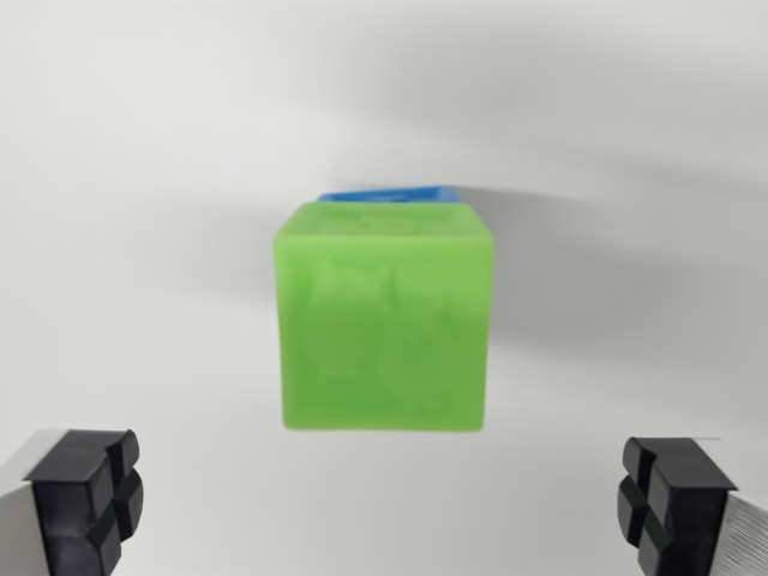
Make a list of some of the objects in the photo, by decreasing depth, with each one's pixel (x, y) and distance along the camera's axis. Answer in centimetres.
- blue block: [439, 193], 24.1 cm
- green cube: [384, 309], 15.3 cm

